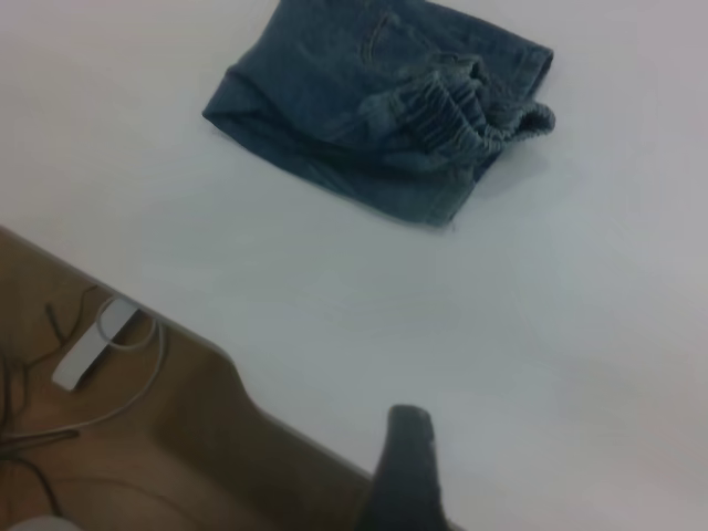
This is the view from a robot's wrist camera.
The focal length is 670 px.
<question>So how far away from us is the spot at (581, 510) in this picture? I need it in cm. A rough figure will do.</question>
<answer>roughly 43 centimeters</answer>
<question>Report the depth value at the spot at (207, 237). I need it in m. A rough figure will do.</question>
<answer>roughly 0.55 meters</answer>
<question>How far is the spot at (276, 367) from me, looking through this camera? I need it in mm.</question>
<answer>roughly 491 millimeters</answer>
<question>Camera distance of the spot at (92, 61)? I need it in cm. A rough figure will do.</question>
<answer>roughly 66 centimeters</answer>
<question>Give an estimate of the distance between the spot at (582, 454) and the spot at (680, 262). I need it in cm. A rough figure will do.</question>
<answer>roughly 17 centimeters</answer>
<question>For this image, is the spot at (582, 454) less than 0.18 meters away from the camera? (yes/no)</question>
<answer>no</answer>
